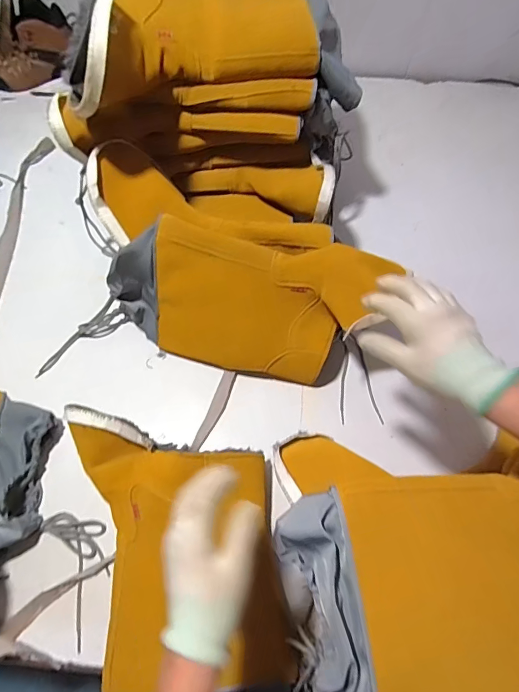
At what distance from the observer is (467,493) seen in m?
0.41

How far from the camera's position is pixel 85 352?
2.277 ft

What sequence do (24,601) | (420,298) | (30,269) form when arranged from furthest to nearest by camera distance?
(30,269)
(24,601)
(420,298)

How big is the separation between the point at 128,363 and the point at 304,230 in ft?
1.17

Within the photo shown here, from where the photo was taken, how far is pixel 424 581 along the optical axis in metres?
0.39

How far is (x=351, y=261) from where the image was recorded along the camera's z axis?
0.54 m

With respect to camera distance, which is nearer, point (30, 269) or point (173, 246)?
point (173, 246)

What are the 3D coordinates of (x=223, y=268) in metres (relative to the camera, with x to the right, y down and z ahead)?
(-0.048, -0.105, 0.566)

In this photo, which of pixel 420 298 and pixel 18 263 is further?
pixel 18 263

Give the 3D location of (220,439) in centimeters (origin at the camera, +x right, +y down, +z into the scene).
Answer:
(-5.8, 14.1, 61.6)

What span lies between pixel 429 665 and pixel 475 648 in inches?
1.75

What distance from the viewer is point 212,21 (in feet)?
1.84

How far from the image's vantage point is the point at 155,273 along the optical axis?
0.60 m

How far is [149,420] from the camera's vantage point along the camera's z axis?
64.4cm

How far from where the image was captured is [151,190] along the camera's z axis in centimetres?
58.2

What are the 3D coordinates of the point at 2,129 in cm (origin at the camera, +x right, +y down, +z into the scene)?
(-57.4, -48.2, 93.1)

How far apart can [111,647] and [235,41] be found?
778mm

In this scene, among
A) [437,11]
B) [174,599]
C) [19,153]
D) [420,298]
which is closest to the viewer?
[174,599]

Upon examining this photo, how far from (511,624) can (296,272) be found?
44.1 cm

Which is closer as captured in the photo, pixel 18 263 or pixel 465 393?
pixel 465 393

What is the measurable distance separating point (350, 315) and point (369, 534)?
0.28 meters

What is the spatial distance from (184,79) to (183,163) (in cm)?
12.5

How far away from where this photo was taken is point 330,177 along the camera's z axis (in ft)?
1.97
